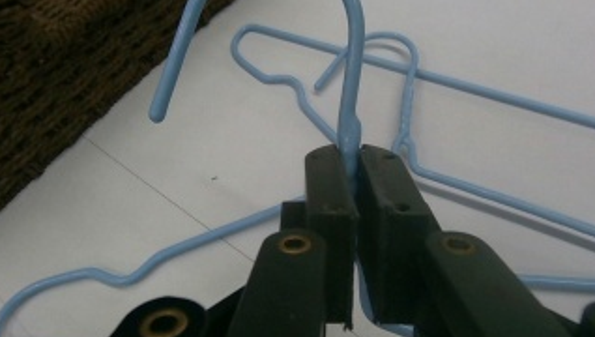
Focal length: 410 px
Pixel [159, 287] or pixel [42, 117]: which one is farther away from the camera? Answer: Pixel [42, 117].
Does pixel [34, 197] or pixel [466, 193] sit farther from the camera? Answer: pixel [34, 197]
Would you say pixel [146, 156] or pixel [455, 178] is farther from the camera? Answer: Pixel [146, 156] lies farther out.
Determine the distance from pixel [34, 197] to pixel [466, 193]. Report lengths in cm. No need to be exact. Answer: I'd say 25 centimeters.
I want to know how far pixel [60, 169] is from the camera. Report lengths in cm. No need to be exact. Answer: Pixel [60, 169] sits about 26 centimeters away.
